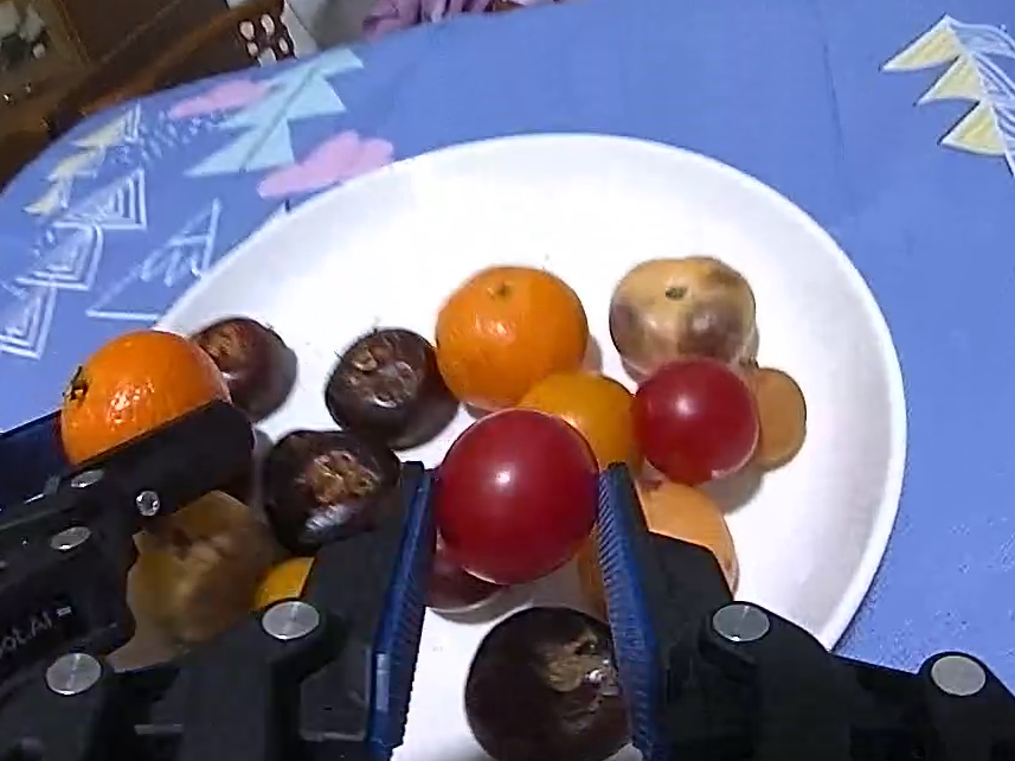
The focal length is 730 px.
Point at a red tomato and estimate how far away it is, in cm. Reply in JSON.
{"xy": [516, 488], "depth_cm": 12.3}
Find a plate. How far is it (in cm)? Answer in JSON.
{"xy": [576, 205], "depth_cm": 28.4}
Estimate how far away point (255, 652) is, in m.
0.071
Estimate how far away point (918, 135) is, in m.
0.293
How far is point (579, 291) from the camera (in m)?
0.266
